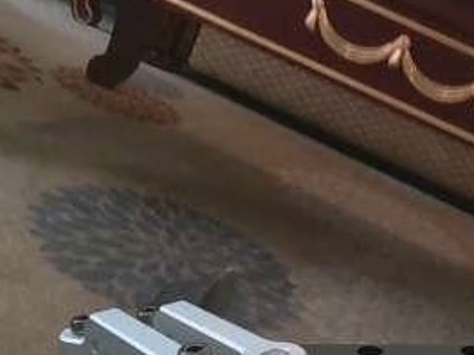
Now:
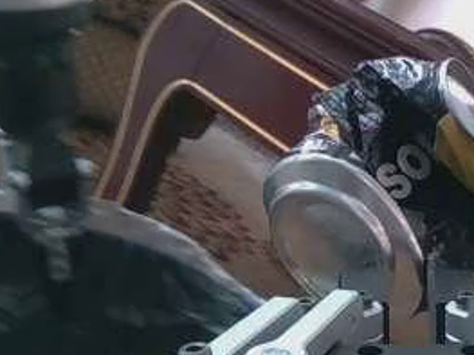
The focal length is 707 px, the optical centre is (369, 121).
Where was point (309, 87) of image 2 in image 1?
out of view
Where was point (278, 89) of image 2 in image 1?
out of view
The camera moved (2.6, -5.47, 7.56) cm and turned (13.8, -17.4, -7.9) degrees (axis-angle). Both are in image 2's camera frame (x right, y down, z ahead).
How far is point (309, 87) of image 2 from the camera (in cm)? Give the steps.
Match in image 1: out of view, so can't triangulate
Depth by eye ~ 86.7 cm
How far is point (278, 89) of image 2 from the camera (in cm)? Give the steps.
Match in image 1: out of view, so can't triangulate
Depth by eye ~ 89.2 cm
